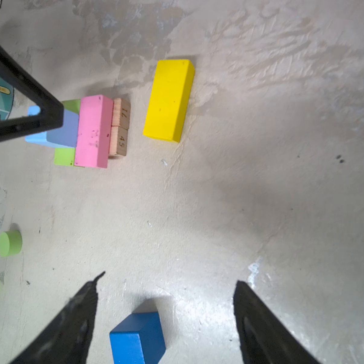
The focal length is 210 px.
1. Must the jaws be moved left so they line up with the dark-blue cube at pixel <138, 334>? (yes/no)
yes
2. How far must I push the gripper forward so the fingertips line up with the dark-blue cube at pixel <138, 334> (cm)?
2.6
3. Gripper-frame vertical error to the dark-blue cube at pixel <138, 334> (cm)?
down: 7.6
